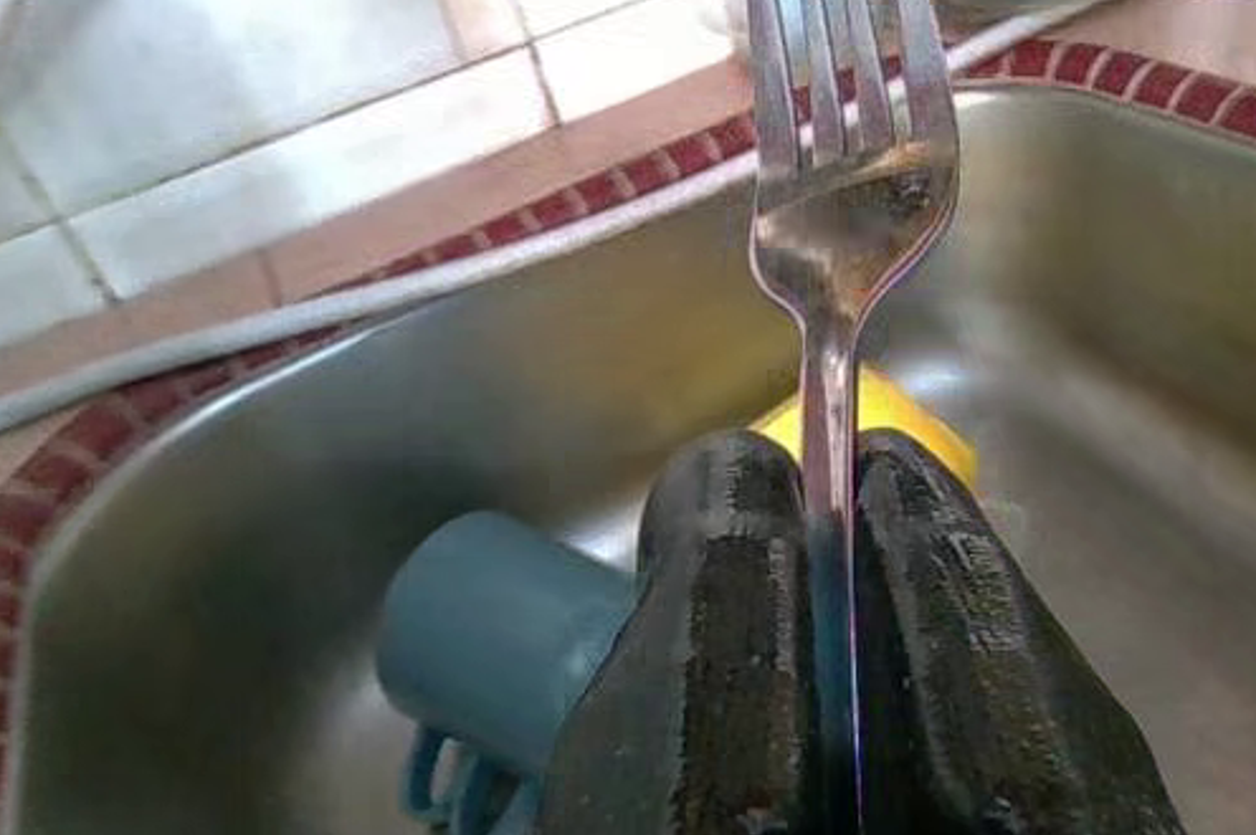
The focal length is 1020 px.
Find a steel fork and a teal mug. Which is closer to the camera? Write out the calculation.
Steel fork: pixel (854, 201), depth ≈ 11.7 cm
Teal mug: pixel (505, 618), depth ≈ 34.2 cm
Depths: 11.7 < 34.2
Answer: steel fork
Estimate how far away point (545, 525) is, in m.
0.419
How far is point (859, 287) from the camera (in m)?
0.114
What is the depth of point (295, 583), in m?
0.360
